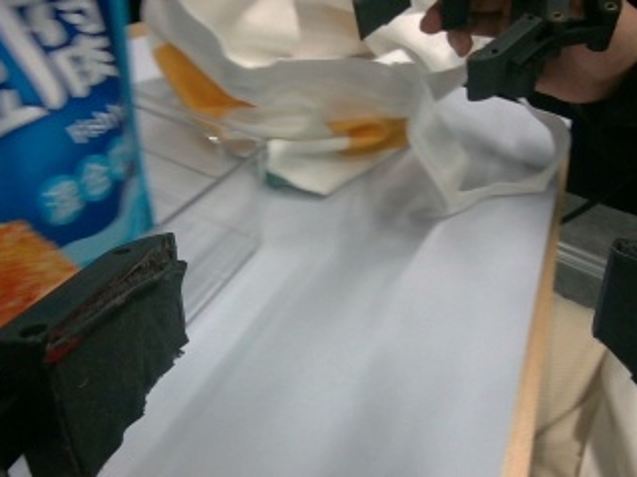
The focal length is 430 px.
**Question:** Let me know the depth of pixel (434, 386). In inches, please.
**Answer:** 9.1 in

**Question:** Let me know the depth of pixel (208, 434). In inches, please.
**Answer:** 8.0 in

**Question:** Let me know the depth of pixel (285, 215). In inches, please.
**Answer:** 12.7 in

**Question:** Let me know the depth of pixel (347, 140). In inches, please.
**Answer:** 13.1 in

